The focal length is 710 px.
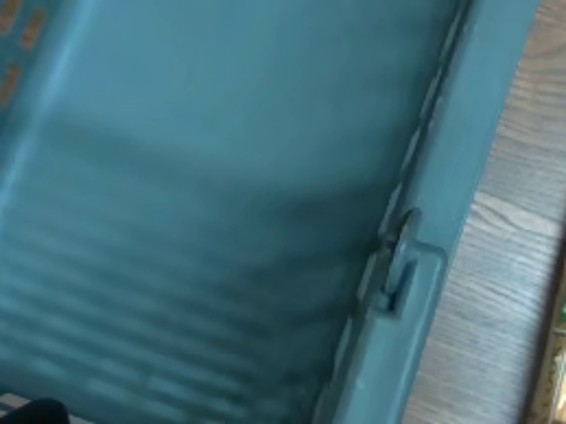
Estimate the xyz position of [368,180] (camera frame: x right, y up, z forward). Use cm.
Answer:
(5.2, 1.9, 43.0)

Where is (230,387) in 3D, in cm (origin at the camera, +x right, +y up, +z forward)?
(-2.8, -10.2, 43.0)

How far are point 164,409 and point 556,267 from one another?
249 mm

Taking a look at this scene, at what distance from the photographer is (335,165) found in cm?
43.4

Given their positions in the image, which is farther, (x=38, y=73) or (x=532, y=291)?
(x=38, y=73)

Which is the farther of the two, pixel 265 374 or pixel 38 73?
pixel 38 73

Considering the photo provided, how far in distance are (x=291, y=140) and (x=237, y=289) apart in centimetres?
9.4

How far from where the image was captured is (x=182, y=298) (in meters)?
0.442

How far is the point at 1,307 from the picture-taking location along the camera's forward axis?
460 mm

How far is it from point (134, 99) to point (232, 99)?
60mm

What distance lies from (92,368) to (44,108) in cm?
15.9

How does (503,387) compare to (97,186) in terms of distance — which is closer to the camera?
(503,387)

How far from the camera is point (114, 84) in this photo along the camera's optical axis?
1.523 feet

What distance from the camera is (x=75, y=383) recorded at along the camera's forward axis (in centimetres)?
44.6

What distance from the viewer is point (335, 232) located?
430mm

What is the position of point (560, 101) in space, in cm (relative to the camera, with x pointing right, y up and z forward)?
(18.0, 7.2, 43.7)

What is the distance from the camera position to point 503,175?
43.8 centimetres

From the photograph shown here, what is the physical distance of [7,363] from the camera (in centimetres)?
45.4

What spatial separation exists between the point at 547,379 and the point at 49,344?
0.290 metres

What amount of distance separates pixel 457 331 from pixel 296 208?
0.125m

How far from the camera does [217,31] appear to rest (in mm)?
457
